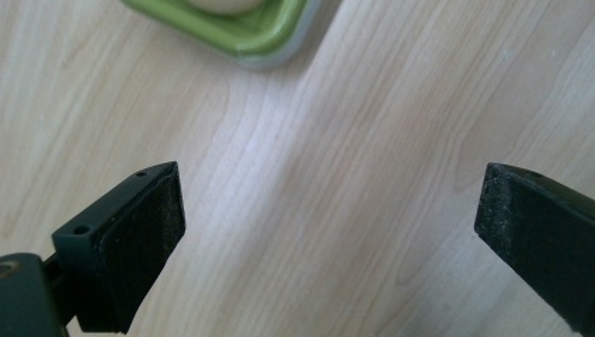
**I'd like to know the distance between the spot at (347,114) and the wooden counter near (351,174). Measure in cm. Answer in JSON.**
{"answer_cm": 3.2}

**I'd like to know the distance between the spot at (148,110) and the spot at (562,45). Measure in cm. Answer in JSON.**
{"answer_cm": 21.2}

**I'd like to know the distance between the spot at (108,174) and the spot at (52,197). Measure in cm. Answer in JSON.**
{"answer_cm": 4.3}

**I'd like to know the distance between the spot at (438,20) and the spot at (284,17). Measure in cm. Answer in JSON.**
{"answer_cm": 7.8}

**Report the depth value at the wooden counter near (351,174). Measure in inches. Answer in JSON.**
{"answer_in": 6.4}

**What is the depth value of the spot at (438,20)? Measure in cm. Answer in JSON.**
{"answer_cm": 14.6}

